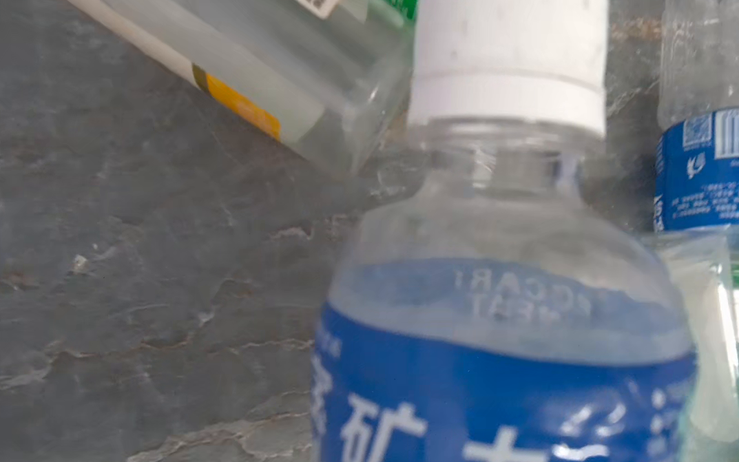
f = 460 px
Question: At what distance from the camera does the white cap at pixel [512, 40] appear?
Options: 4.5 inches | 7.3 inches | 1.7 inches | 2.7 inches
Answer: 2.7 inches

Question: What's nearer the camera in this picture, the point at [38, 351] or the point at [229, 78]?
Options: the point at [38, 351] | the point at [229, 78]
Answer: the point at [229, 78]

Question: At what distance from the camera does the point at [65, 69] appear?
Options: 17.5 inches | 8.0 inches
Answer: 8.0 inches

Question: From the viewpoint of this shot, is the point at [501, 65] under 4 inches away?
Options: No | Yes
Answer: Yes

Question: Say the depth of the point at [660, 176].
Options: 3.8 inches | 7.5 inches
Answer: 7.5 inches

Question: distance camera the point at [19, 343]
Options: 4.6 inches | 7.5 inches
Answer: 7.5 inches

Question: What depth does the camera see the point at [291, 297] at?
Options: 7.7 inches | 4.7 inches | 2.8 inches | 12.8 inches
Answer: 7.7 inches

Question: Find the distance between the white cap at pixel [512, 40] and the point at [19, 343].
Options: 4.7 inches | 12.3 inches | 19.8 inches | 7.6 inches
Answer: 7.6 inches

